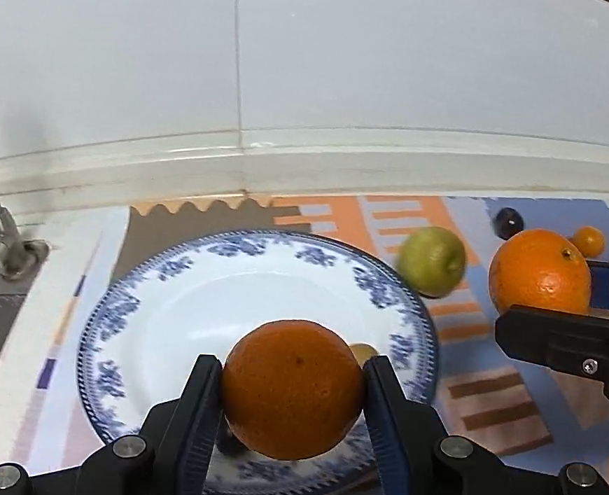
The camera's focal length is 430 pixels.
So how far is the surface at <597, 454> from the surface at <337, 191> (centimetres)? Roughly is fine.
Roughly 33 cm.

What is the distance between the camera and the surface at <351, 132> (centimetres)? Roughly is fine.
Roughly 41 cm.

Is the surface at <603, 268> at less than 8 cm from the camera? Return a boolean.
False

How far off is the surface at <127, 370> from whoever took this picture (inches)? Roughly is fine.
Roughly 9 in.

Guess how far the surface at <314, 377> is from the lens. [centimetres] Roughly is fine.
Roughly 11 cm.

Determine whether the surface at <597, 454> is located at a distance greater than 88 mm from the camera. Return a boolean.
True

